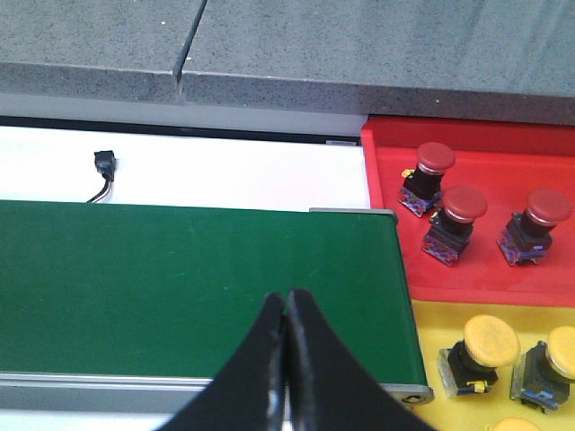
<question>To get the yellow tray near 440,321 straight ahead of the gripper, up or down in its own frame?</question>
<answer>Down.</answer>
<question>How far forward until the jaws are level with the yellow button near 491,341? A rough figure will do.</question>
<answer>~6 inches.</answer>
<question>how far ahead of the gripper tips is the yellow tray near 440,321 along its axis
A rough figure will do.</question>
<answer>~9 inches.</answer>
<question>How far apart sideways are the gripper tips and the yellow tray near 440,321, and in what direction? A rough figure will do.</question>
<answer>Right by 5 inches.</answer>
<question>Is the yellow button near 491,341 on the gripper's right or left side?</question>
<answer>Right.</answer>
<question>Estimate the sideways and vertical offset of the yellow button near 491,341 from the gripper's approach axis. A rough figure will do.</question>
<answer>Right by 5 inches and down by 5 inches.</answer>
